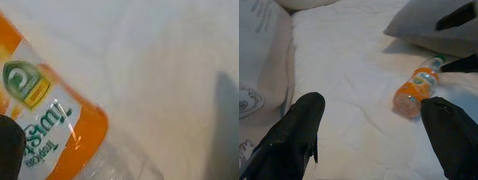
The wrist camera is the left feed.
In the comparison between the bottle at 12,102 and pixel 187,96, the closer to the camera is the bottle at 12,102.
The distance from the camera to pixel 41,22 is 22.0 centimetres.
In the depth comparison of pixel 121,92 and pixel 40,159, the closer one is pixel 40,159.
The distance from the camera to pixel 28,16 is 21.7 centimetres.
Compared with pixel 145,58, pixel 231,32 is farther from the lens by 7.4 centimetres.
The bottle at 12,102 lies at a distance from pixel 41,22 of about 8.9 centimetres.
